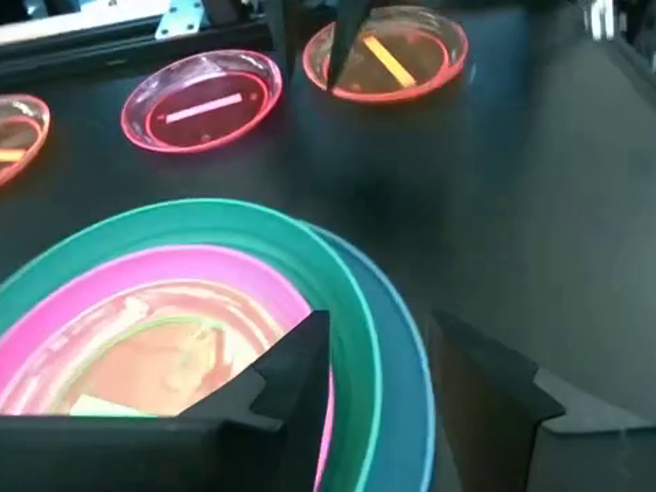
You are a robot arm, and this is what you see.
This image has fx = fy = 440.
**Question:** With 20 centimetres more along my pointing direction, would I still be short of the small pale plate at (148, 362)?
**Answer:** no

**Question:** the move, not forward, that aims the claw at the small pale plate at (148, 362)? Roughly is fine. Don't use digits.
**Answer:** left: eleven centimetres, then down: nine centimetres

